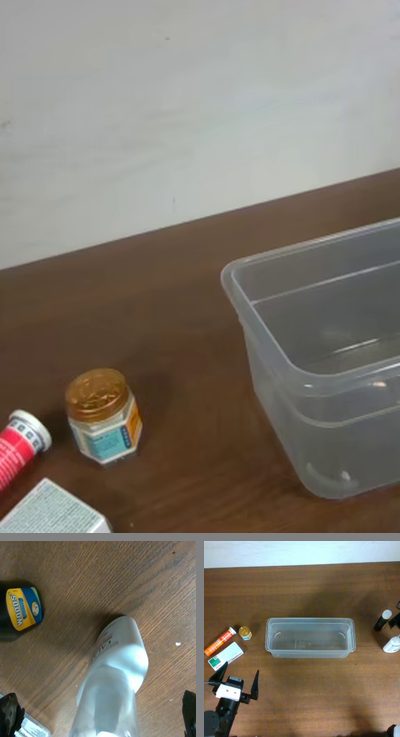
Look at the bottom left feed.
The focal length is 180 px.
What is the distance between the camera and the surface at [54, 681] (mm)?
229mm

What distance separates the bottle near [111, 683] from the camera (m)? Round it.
0.10m

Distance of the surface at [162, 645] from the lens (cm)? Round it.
19cm

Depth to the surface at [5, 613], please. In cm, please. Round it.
13cm

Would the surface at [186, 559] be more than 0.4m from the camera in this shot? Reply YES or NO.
NO

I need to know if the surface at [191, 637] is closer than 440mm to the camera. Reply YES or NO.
YES

